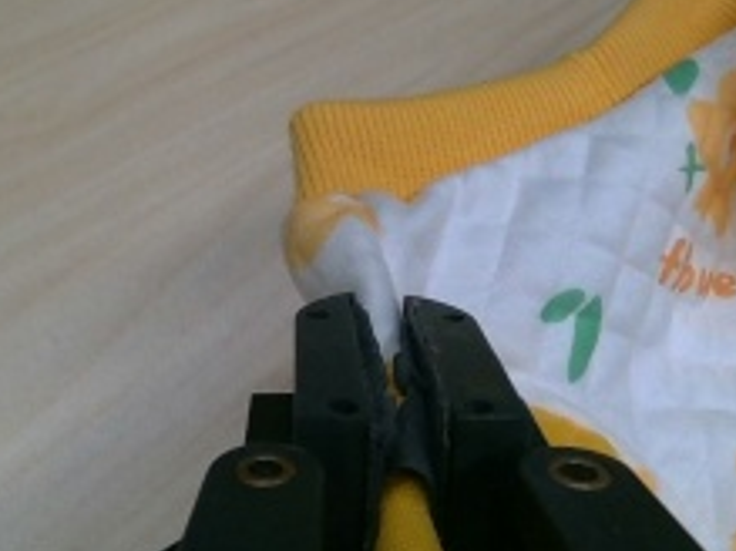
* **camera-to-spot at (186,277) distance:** 18.1 cm
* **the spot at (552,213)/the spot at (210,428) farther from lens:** The spot at (210,428)
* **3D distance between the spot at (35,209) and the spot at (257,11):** 9.5 cm
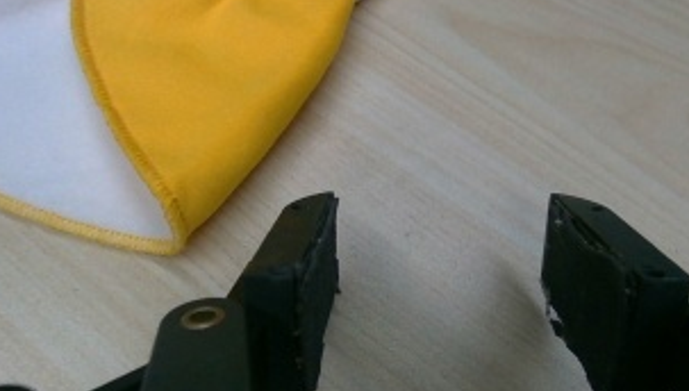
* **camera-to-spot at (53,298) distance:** 11.5 cm
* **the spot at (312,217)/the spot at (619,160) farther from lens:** The spot at (619,160)
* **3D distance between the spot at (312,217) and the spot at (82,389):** 6.3 cm
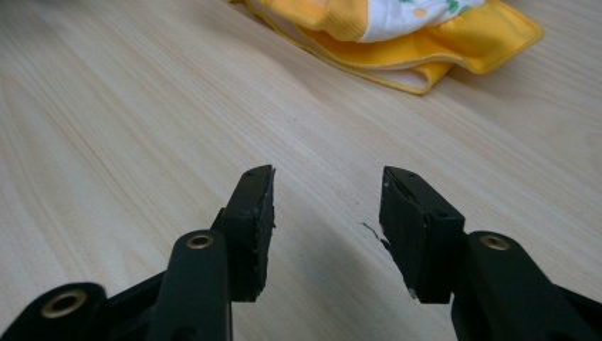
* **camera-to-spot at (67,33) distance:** 20.1 cm
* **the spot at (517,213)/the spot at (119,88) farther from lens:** The spot at (119,88)
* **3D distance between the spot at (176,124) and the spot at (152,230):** 5.8 cm
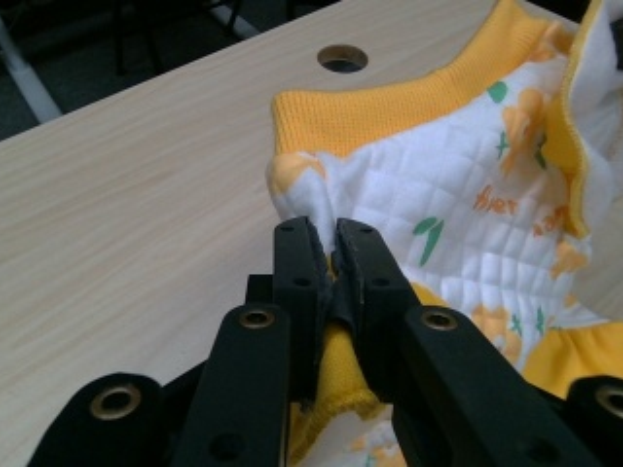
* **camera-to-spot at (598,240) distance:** 30.2 cm
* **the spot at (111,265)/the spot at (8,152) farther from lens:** The spot at (8,152)
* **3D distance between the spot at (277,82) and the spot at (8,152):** 23.1 cm
